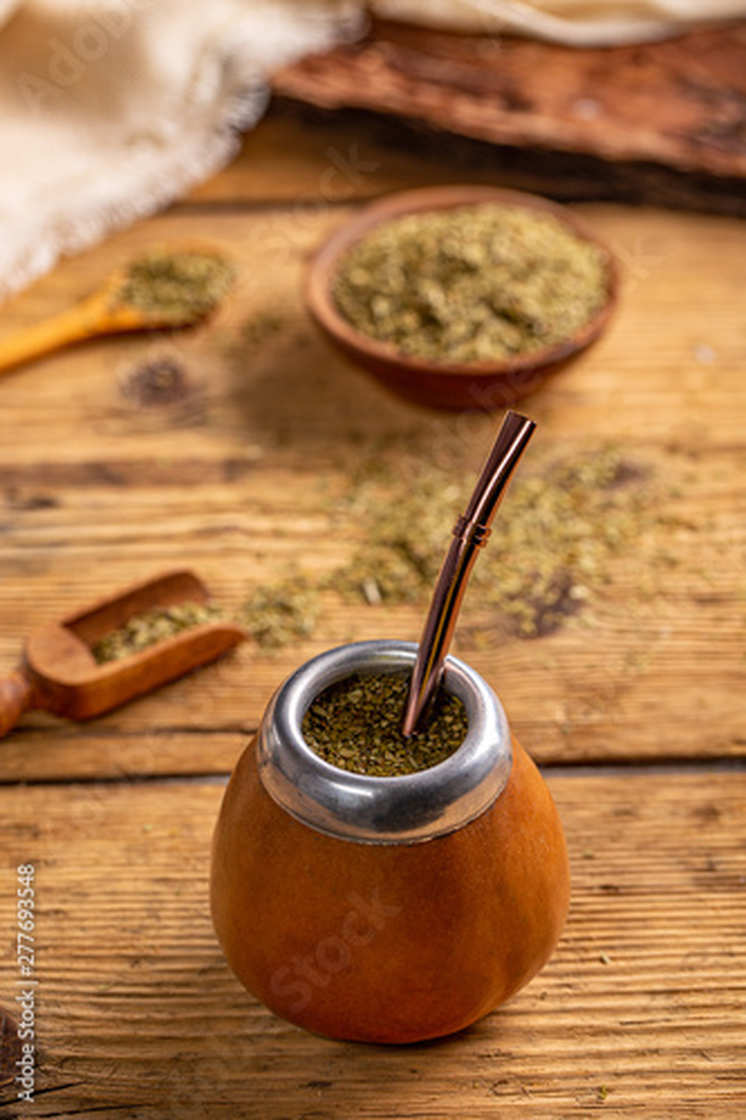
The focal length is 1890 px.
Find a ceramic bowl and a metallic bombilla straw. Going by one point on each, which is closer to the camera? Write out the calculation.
Ceramic bowl: at (446, 375), depth ≈ 76.0 cm
Metallic bombilla straw: at (462, 567), depth ≈ 47.4 cm
Comparison: 47.4 < 76.0
Closer: metallic bombilla straw
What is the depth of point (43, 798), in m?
0.606
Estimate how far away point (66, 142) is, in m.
0.936
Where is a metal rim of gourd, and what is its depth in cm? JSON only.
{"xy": [384, 796], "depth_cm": 45.2}
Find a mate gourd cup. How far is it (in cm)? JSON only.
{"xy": [386, 870], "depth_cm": 46.0}
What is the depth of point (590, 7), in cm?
102.3
